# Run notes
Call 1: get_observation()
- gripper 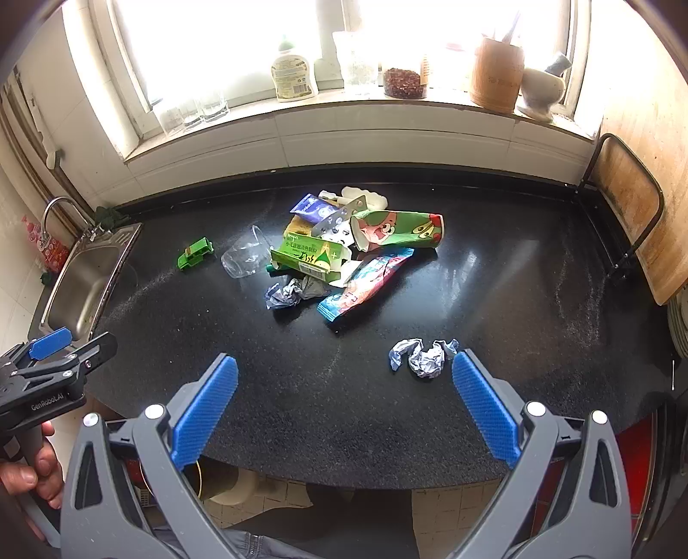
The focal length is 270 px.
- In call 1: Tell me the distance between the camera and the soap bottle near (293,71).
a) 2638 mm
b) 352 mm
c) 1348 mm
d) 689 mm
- b)
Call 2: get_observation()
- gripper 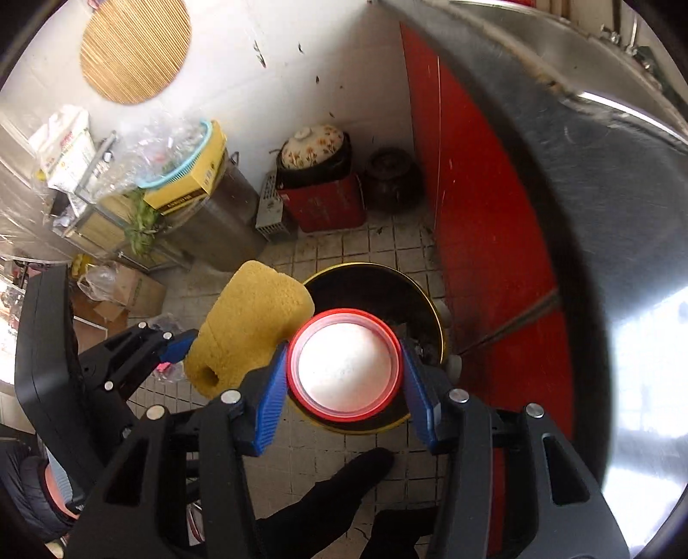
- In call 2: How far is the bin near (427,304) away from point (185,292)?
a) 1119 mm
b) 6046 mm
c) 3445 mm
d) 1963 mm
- a)
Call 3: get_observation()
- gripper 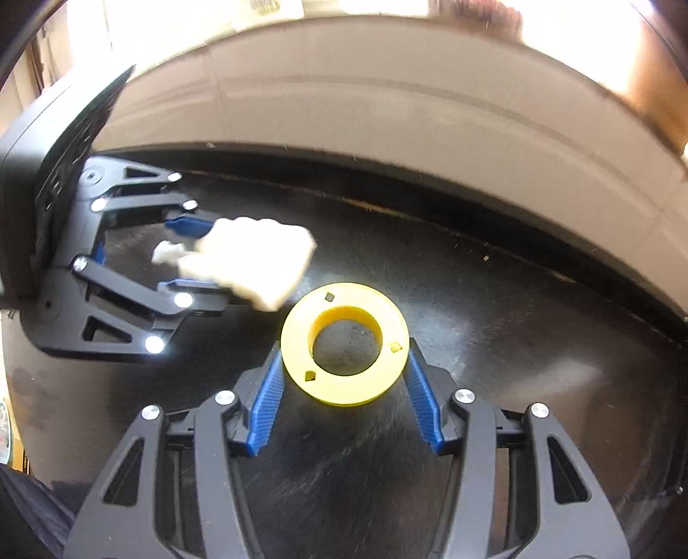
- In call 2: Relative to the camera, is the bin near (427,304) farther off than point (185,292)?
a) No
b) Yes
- a)
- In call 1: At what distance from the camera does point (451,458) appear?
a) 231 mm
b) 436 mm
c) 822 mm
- a)
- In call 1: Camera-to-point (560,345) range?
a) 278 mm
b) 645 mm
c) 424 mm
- a)
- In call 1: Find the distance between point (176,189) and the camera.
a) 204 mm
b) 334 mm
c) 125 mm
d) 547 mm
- d)
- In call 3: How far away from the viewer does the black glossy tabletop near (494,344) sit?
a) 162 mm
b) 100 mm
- a)
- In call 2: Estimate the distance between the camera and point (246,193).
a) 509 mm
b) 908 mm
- b)
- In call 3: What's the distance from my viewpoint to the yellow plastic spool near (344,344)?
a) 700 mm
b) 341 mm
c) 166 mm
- c)
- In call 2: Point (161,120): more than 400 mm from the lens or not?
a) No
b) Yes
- b)
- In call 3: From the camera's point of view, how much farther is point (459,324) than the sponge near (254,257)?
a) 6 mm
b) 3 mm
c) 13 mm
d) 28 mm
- d)
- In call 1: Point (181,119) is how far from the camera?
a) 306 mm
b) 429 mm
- b)
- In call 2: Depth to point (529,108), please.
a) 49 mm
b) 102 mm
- b)
